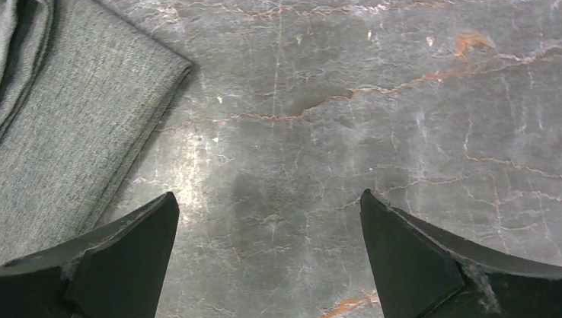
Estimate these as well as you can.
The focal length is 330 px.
Query: Which is nearer to us in this shot, the point at (62, 281) or the point at (16, 220)?
Result: The point at (62, 281)
Query: If I'm looking through this camera, how far away is the point at (291, 42)?
Result: 19.1cm
Query: How far is it from the point at (457, 20) over to the point at (229, 85)?
Result: 13.2cm
